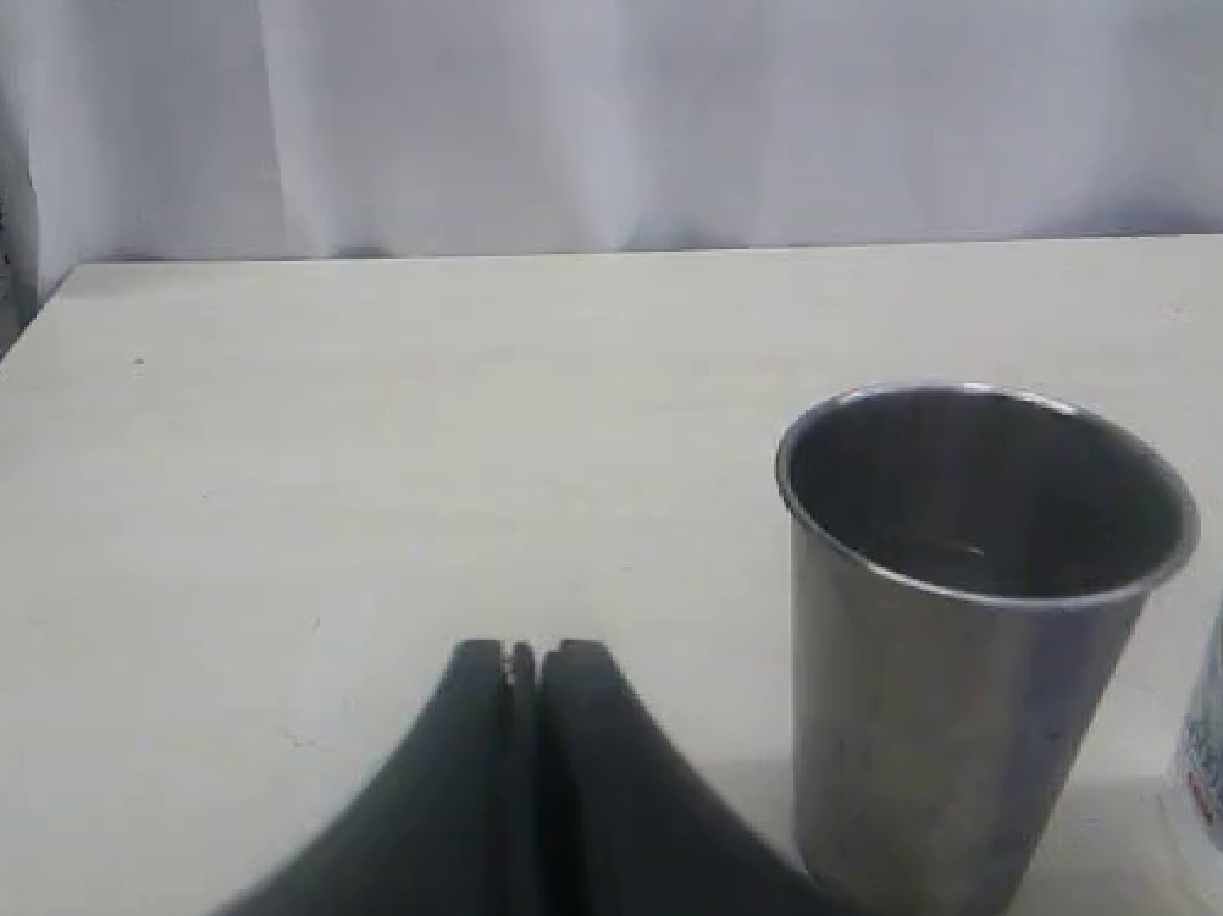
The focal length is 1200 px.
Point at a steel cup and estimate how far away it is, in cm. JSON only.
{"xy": [975, 641], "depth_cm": 24.4}
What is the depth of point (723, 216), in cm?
67.6
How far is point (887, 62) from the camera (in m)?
0.633
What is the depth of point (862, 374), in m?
0.551
